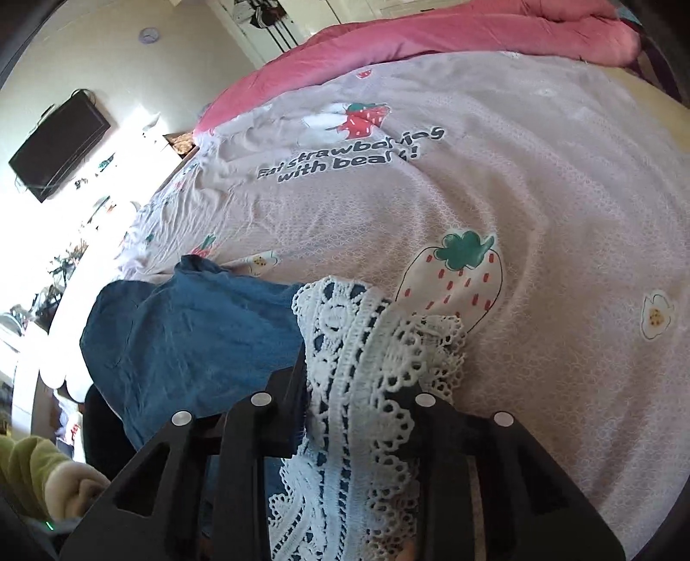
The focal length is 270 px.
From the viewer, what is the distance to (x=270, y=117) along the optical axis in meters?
0.506

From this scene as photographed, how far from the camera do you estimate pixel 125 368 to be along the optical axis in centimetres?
22.8

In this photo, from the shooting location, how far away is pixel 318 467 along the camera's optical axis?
0.075 metres

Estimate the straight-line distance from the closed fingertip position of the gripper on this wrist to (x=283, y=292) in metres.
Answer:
0.052

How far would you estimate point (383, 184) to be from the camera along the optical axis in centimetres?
20.3

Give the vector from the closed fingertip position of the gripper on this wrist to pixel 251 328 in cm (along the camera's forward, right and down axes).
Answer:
(3.0, -5.9, -0.9)

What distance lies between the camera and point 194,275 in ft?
0.721

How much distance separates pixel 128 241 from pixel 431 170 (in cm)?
80.3

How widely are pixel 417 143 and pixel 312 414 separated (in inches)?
9.29

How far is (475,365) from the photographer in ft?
0.332

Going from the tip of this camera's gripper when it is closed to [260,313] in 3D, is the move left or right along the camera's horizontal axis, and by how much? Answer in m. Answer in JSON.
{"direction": "left", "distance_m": 0.052}

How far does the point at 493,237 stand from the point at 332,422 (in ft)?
0.402

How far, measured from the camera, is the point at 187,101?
1747 mm

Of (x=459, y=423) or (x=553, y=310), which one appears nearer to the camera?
(x=459, y=423)

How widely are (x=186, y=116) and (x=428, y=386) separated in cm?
276.1

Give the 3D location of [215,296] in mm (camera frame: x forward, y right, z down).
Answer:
(198, -104, 10)

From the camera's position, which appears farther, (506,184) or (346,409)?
(506,184)

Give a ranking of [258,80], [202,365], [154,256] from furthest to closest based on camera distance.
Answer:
1. [258,80]
2. [154,256]
3. [202,365]

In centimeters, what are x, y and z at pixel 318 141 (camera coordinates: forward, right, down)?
(31.3, -3.2, -18.8)

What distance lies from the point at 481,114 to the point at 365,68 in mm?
386

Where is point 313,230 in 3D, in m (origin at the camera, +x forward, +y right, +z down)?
(0.211, -0.024, -0.044)

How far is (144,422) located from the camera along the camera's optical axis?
6.78 inches

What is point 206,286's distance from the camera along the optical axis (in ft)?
0.675

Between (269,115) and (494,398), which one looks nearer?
(494,398)

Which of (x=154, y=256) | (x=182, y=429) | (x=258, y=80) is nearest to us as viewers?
(x=182, y=429)

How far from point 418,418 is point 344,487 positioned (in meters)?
0.035

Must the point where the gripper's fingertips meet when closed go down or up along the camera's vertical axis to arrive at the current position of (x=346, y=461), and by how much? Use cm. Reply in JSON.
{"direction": "down", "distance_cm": 2.1}
